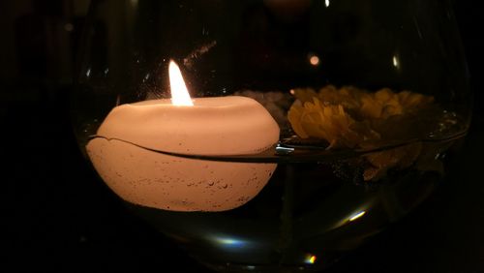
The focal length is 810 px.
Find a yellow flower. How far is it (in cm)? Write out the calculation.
Pixel: (357, 122)
Edges: (291, 106), (419, 145)
Span in the image = sqrt((419 - 291)**2 + (145 - 106)**2) = 134 px
Physical span ~ 3.5 cm
Depth = focal length * physical span / span in the image = 810 * 3.5 / 134 = 21.2 cm
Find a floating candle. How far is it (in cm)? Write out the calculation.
Pixel: (185, 138)
Edges: (88, 154), (278, 138)
Span in the image = sqrt((278 - 88)**2 + (154 - 138)**2) = 191 px
Physical span ~ 4.8 cm
Depth = focal length * physical span / span in the image = 810 * 4.8 / 191 = 20.4 cm
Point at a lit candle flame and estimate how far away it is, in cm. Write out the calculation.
Pixel: (178, 86)
Edges: (170, 61), (183, 105)
Span in the image = sqrt((183 - 170)**2 + (105 - 61)**2) = 46 px
Physical span ~ 1.2 cm
Depth = focal length * physical span / span in the image = 810 * 1.2 / 46 = 21.1 cm
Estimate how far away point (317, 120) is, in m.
0.21
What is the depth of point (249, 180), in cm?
19.3
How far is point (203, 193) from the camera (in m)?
0.20
